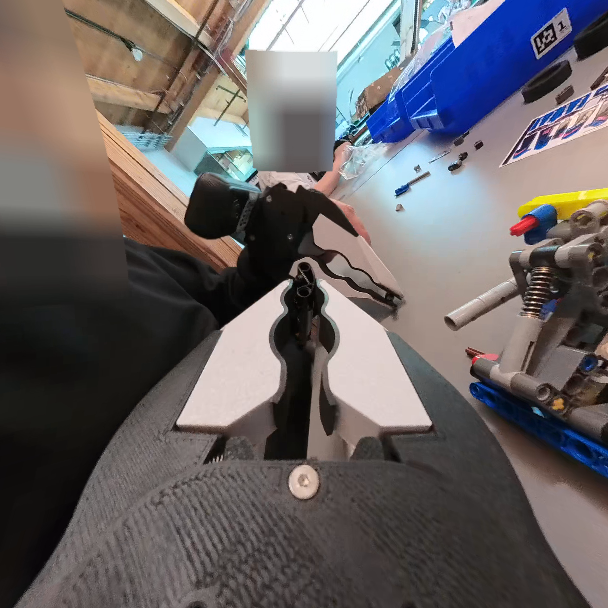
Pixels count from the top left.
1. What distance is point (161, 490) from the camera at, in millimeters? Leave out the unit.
48
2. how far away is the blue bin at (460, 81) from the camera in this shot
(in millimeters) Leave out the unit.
369
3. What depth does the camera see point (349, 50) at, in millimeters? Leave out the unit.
4366
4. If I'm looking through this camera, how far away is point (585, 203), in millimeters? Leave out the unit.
89
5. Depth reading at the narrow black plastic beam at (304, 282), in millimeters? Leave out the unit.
135
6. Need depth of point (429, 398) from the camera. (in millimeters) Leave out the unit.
70
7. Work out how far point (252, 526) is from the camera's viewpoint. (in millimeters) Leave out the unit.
44
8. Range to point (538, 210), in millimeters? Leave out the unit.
99
